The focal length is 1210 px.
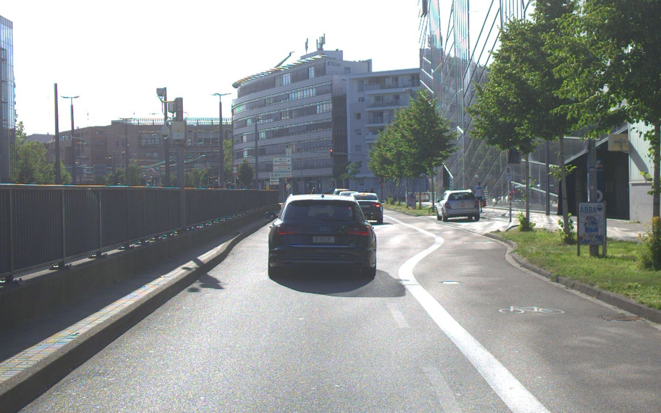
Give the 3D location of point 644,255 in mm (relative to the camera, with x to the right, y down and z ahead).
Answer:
(6334, 988, 24447)

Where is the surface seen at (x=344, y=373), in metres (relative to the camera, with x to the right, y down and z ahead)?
(0.12, 1.37, 10.02)

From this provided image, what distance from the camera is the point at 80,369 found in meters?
10.0

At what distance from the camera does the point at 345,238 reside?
19403mm

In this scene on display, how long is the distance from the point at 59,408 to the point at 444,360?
3.86 m

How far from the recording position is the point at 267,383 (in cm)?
954

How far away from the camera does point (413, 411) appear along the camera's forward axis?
8453mm

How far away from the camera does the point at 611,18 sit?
19.2 m

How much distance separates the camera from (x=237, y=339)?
1229 centimetres

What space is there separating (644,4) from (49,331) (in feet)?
38.0

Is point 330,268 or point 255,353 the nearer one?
point 255,353

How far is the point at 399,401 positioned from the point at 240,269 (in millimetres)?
13995

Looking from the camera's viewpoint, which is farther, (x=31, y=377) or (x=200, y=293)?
(x=200, y=293)

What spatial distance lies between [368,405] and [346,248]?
1092cm

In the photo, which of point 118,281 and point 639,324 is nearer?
point 639,324

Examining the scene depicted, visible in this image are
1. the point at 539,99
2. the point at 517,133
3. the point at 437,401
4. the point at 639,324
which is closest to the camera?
the point at 437,401

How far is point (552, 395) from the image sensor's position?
9.12 m

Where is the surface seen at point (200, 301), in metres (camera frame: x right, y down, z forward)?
(-1.76, 1.28, 16.30)

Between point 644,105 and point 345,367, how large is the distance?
1170 centimetres

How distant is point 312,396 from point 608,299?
30.0 ft

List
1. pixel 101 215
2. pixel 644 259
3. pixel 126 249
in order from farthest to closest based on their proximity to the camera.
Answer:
pixel 644 259
pixel 126 249
pixel 101 215

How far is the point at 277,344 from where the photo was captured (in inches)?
471

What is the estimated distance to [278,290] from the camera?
1820 cm
